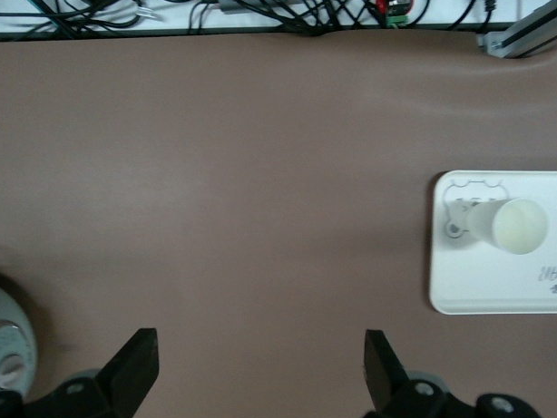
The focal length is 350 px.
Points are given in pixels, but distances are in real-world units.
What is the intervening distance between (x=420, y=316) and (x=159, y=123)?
0.493 meters

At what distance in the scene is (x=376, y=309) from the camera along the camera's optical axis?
1.767 ft

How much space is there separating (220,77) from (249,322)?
1.206 feet

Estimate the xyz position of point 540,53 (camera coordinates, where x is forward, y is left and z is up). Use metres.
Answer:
(0.517, -0.388, 0.230)

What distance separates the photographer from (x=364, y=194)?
528 millimetres

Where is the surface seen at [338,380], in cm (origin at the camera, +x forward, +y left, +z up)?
(54.3, -9.5, -26.9)

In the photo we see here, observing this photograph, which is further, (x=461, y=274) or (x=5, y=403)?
(x=461, y=274)

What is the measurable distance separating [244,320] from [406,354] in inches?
10.25

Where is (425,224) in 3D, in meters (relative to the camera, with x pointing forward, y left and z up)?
(0.533, -0.225, -0.024)

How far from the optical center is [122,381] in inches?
4.70

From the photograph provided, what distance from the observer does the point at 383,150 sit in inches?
20.67

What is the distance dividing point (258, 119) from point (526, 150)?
1.350 ft

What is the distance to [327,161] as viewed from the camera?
0.524m

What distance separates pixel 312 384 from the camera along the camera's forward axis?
542 mm

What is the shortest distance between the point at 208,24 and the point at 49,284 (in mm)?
454

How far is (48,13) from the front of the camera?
491 millimetres

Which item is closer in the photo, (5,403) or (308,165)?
(5,403)

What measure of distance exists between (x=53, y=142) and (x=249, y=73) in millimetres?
303

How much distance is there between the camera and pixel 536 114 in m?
0.526

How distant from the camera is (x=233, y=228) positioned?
0.527 metres

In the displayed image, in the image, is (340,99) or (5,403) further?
(340,99)
